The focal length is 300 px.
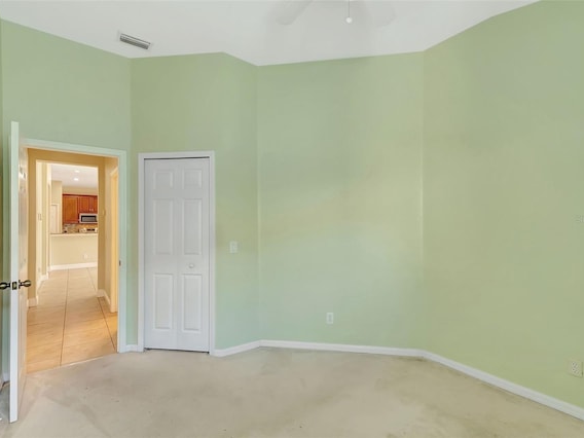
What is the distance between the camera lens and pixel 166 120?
305cm

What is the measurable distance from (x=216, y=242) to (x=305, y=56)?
2.16m

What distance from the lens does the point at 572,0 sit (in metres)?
2.19

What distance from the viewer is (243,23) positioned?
103 inches

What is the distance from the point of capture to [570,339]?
2243mm

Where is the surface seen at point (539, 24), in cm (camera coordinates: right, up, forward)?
(191, 151, 234)

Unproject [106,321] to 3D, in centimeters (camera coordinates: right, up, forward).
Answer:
(-254, -140, 397)

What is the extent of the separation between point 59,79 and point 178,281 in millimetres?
2229

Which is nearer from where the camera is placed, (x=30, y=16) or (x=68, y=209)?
(x=30, y=16)

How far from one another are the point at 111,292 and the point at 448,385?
14.9 feet

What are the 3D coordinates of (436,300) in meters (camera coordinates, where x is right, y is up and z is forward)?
(1.43, -0.81, 2.99)

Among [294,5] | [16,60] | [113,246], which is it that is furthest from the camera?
[113,246]

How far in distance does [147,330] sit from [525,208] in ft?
12.1

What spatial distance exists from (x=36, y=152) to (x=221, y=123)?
10.3 feet

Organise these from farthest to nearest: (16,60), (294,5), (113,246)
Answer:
1. (113,246)
2. (16,60)
3. (294,5)

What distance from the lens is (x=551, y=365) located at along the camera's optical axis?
2.32m

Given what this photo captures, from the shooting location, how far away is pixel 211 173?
302cm

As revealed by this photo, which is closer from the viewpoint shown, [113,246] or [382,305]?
[382,305]

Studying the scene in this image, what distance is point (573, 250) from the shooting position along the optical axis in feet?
7.29

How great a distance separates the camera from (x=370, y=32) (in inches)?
110

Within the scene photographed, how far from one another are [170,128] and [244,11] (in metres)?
1.31

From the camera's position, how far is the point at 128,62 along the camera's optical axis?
304 cm

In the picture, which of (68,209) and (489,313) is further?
(68,209)
